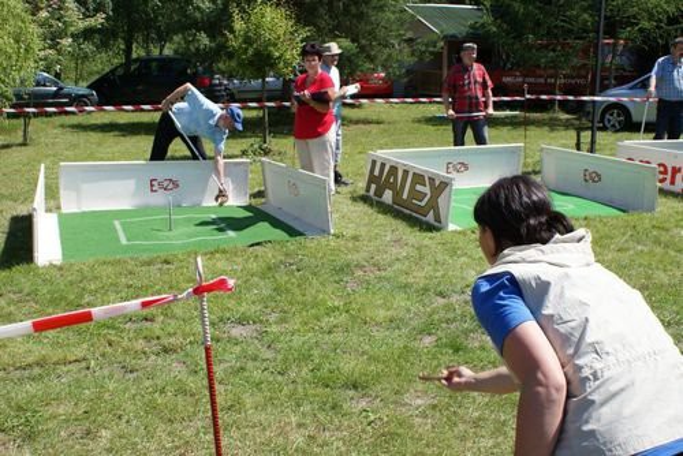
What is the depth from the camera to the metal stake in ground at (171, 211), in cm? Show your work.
Opposite edges: (170, 195), (171, 230)
Real size across the line of sight ≈ 36.7 cm
Size in the image = √((171 − 170)² + (230 − 195)²) = 35 px
Focal length ≈ 820 px
Depth = focal length × real size / size in the image = 820 × 36.7 / 35 = 859.8 cm
